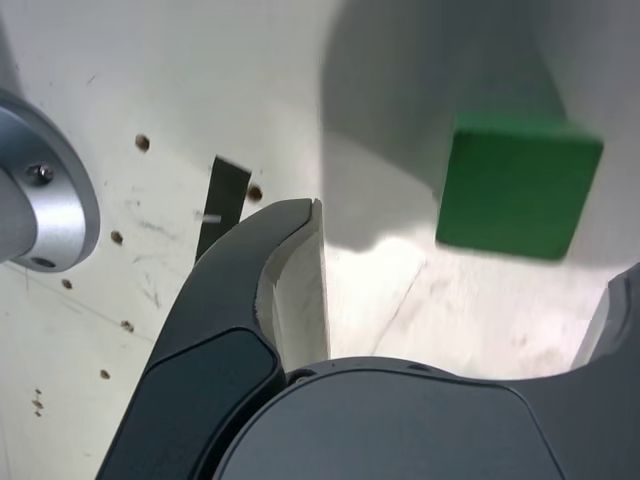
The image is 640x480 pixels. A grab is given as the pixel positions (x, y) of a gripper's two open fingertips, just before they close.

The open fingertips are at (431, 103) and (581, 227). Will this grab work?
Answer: Yes

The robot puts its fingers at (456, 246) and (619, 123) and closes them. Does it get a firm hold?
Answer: Yes

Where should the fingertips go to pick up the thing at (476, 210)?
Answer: [[413, 164], [593, 184]]

